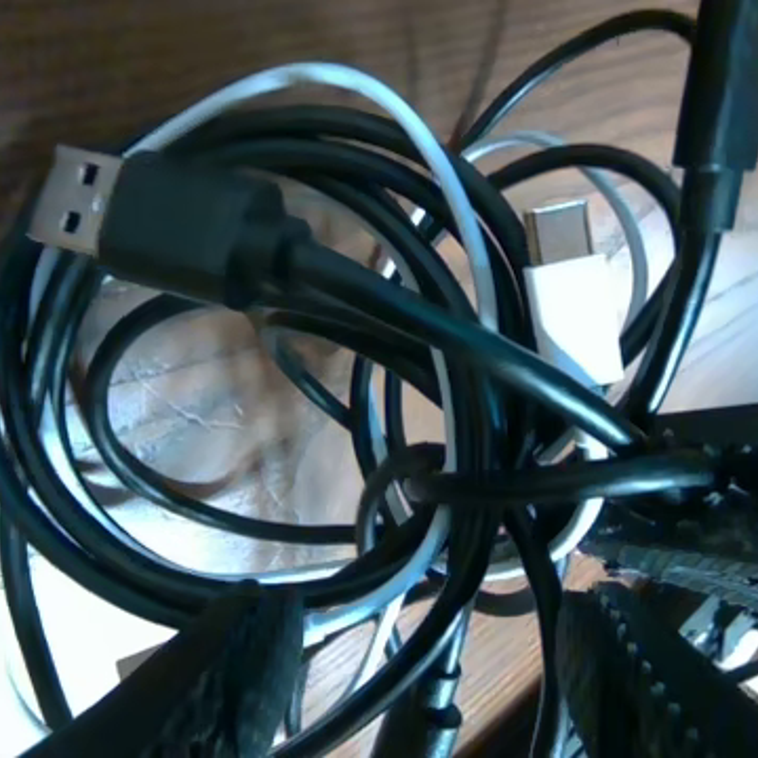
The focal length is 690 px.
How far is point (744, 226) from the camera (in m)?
0.31
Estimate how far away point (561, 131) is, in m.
0.21
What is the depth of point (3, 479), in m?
0.11
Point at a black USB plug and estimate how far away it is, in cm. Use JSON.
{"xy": [87, 194], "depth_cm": 9.7}
